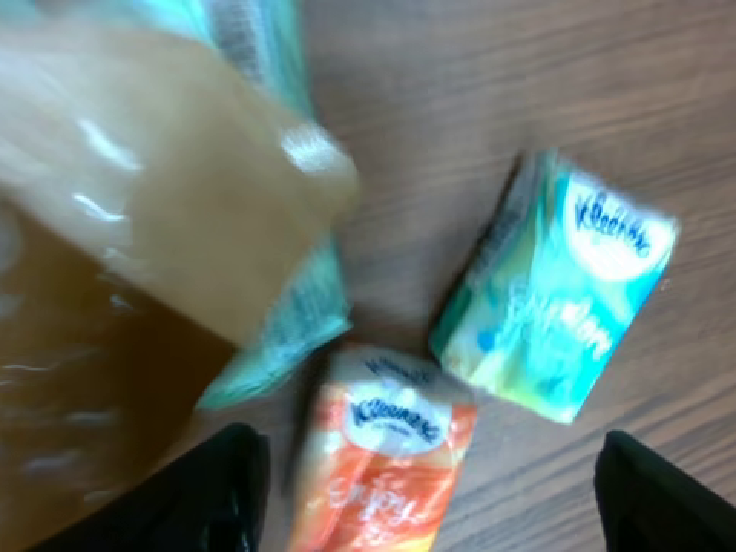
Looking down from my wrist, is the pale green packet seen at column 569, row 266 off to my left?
No
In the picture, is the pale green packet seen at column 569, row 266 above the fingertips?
Yes
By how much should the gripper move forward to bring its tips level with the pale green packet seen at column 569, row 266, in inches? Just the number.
2.5
